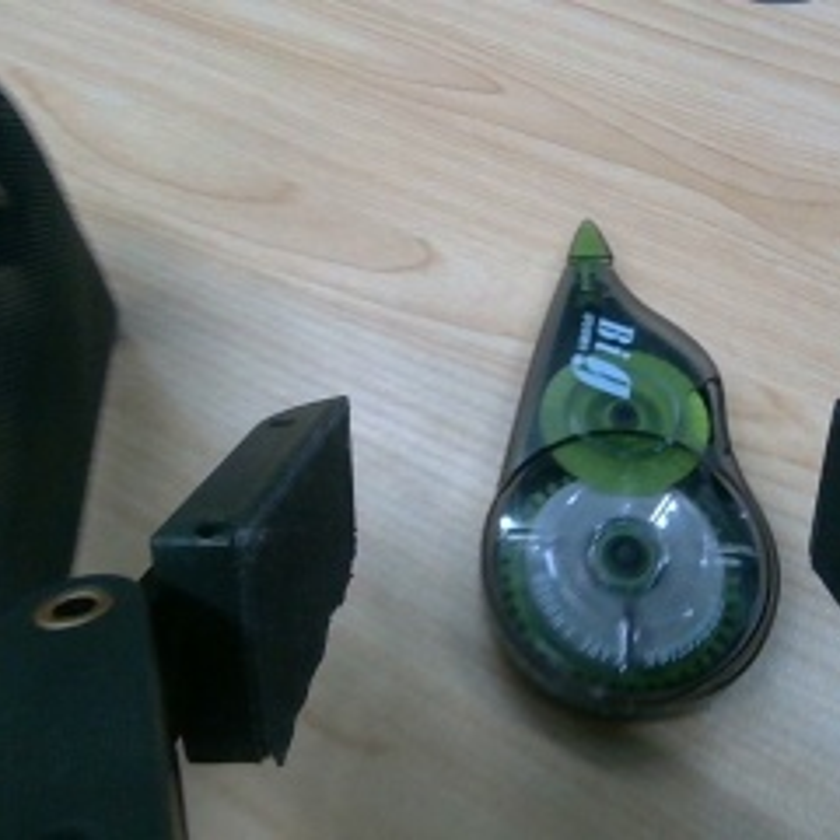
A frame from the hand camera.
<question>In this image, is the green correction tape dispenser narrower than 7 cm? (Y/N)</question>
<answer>Y</answer>
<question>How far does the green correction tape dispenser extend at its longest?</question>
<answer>7.6 cm</answer>
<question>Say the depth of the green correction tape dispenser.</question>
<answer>12.5 cm</answer>
